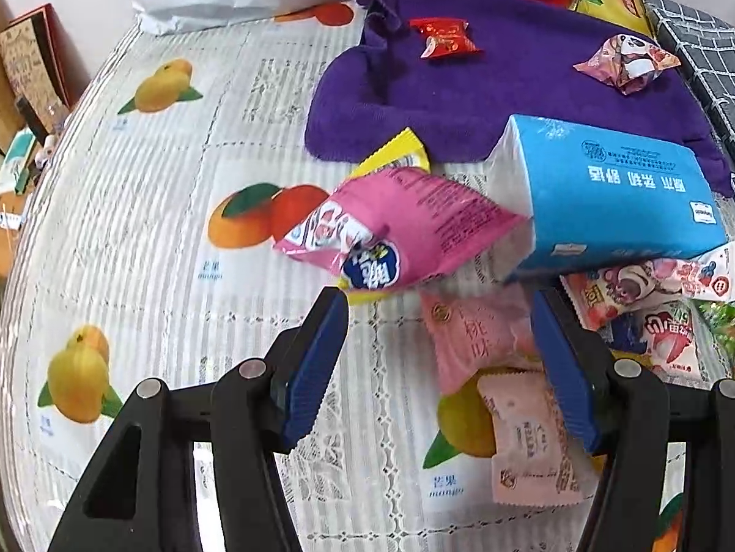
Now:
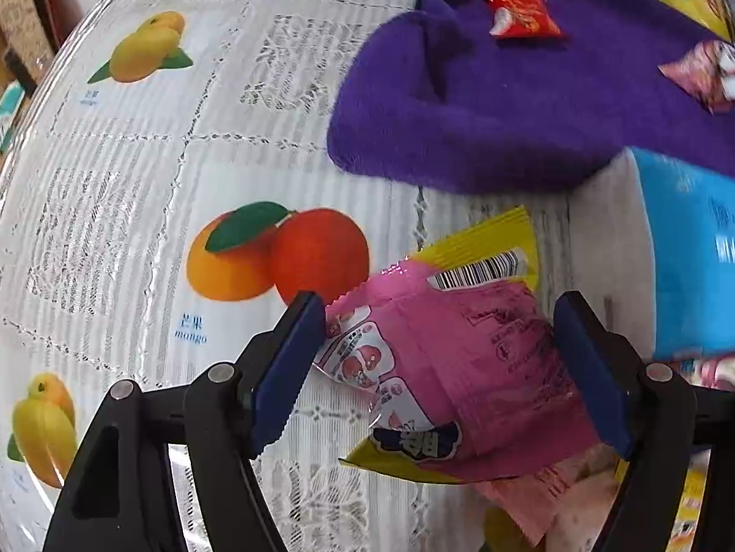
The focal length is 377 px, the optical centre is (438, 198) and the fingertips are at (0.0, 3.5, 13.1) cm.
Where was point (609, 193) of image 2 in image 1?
[504, 148]
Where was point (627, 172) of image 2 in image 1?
[511, 130]
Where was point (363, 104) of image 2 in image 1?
[326, 113]
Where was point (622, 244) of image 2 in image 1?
[512, 179]
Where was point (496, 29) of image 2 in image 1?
[425, 53]
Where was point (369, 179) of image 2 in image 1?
[335, 163]
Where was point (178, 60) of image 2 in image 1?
[191, 95]
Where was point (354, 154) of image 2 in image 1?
[324, 147]
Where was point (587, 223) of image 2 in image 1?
[494, 175]
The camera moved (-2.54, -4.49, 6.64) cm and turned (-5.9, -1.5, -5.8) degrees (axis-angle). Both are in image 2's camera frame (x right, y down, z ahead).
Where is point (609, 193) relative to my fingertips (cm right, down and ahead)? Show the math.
Match in image 1: (504, 148)
Lens distortion: too large to triangulate
Estimated depth ≈ 15.3 cm
Right of the camera ≈ 7.5 cm
Down from the camera ≈ -0.2 cm
From the fingertips = (right, down, depth) - fingertips = (7.5, -0.2, 15.3) - (0.0, 3.5, 13.1) = (7.5, -3.7, 2.2) cm
Between the fingers? no
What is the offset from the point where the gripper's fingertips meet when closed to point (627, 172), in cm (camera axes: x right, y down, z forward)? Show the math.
Match in image 1: (511, 130)
Lens distortion: too large to triangulate
Estimated depth ≈ 14.1 cm
Right of the camera ≈ 7.8 cm
Down from the camera ≈ -1.0 cm
From the fingertips = (right, down, depth) - fingertips = (7.8, -1.0, 14.1) - (0.0, 3.5, 13.1) = (7.8, -4.5, 1.0) cm
Between the fingers? no
